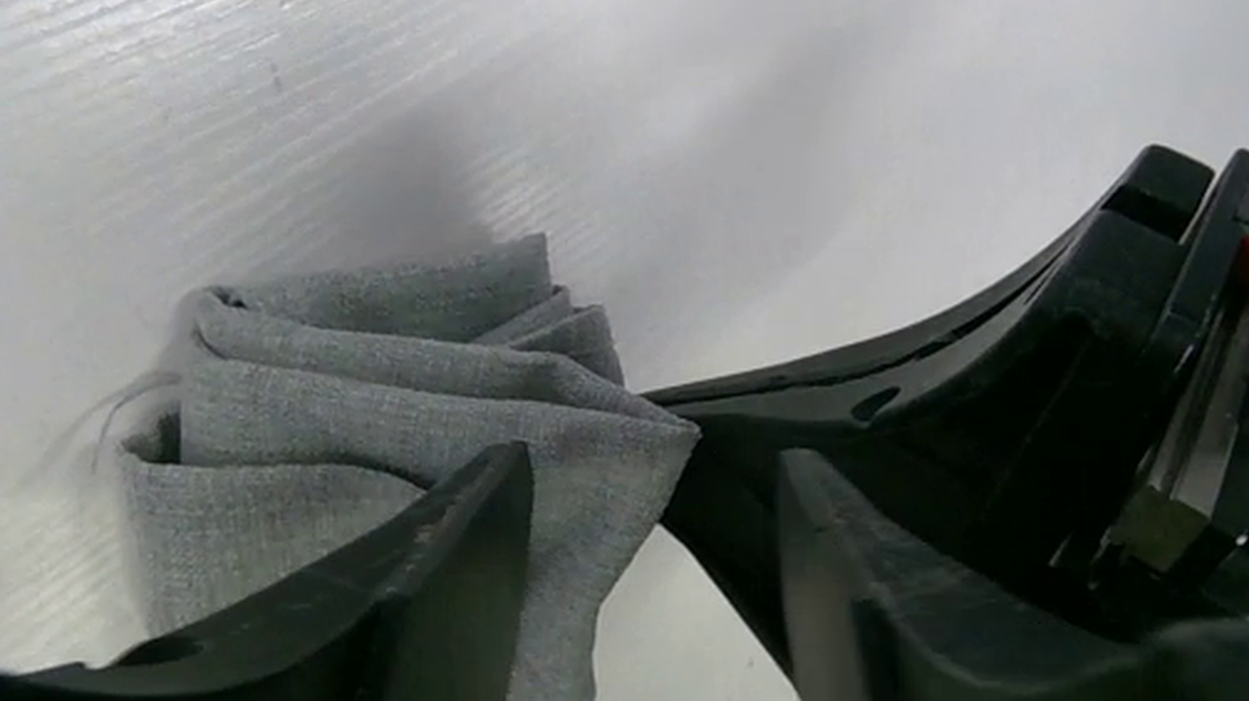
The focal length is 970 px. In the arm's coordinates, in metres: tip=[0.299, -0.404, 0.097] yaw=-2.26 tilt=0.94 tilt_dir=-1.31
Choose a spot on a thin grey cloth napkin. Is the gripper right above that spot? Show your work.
Thin grey cloth napkin: at (340, 392)
Going straight down, the gripper lands at: (535, 420)
Error right in the image ≈ -0.031 m
Error up in the image ≈ 0.007 m
Image right, in the arm's axes = (cos(yaw), sin(yaw)) = (cos(-2.26), sin(-2.26)) = (-0.636, -0.772)
Image up, in the arm's axes = (-sin(yaw), cos(yaw)) = (0.772, -0.636)
Move = error right × image right + error up × image up = -0.031 × (-0.636, -0.772) + 0.007 × (0.772, -0.636) = (0.025, 0.019) m
Target = tip + move = (0.299, -0.404) + (0.025, 0.019) = (0.324, -0.385) m
Length of the move = √(0.025² + 0.019²) = 0.031 m
Lined up (within 0.02 m)? 0.031 ≥ 0.02, so no
